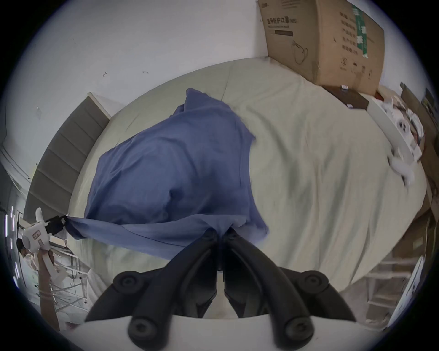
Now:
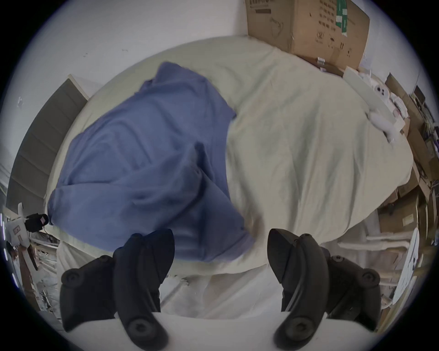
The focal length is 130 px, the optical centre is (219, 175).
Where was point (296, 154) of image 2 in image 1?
[323, 232]
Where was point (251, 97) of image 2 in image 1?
[290, 166]
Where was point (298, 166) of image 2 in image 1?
[322, 242]
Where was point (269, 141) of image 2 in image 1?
[303, 221]
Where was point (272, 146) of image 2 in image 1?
[305, 227]
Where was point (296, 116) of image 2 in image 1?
[328, 189]
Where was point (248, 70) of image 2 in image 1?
[282, 119]
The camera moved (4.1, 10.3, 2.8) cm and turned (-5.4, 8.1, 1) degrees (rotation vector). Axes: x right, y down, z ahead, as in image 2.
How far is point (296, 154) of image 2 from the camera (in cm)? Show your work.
Match in image 1: (323, 232)
Lens distortion: too large to triangulate
Estimated depth ≈ 15.6 cm
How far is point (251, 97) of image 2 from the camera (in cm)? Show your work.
Match in image 1: (290, 166)
Lens distortion: too large to triangulate
Estimated depth ≈ 20.7 cm
